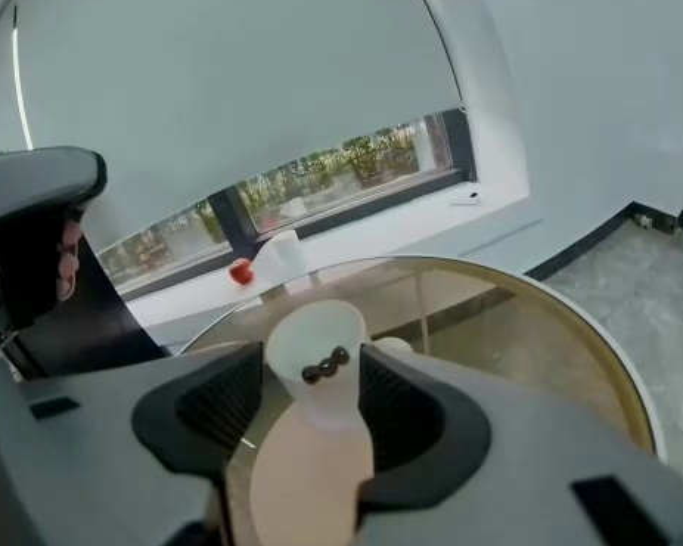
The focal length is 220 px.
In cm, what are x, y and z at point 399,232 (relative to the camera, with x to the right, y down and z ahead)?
(16.7, -11.4, 63.4)

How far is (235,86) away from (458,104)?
0.70 m

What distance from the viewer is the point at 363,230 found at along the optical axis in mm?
717

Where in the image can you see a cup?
(316, 408)

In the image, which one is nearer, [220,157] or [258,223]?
[220,157]

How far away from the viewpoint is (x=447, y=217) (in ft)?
2.00

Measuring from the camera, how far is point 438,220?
0.61 meters

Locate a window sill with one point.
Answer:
[413, 230]

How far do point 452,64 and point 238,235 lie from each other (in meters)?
0.94

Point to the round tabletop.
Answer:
(514, 337)

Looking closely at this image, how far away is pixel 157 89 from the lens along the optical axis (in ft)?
1.34

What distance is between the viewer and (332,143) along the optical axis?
0.59 meters

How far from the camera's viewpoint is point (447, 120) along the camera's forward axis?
2.307 feet

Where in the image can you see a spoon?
(325, 371)

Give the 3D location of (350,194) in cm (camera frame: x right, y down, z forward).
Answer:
(4.4, -35.2, 96.1)

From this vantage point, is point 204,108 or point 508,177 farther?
point 508,177

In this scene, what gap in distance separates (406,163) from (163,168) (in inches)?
38.97

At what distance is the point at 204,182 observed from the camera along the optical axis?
0.58m

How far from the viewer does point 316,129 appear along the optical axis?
1.843ft

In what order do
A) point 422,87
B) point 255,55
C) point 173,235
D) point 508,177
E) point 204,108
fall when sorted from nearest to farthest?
point 255,55 < point 204,108 < point 422,87 < point 508,177 < point 173,235

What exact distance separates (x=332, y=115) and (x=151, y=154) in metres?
0.60
